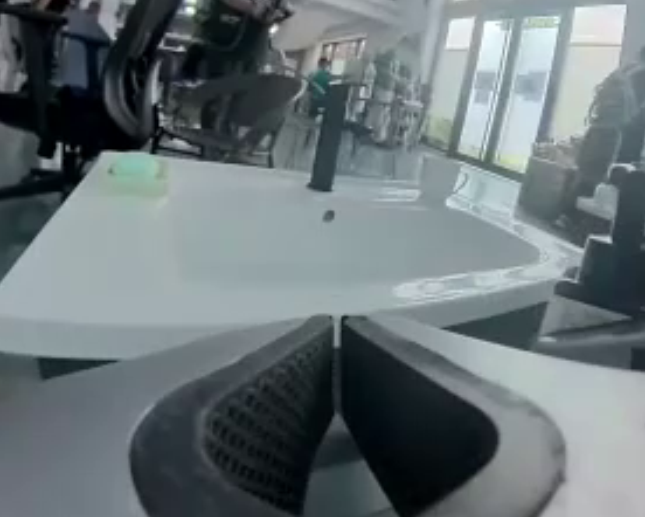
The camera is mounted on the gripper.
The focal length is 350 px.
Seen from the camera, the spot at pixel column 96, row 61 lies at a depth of 1.19 m.
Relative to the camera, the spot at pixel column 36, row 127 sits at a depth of 0.82 m.
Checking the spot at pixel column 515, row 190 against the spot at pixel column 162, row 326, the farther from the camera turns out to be the spot at pixel column 515, row 190.
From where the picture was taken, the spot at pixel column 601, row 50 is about 2.82 m away.
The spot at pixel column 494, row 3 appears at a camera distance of 3.88 m.
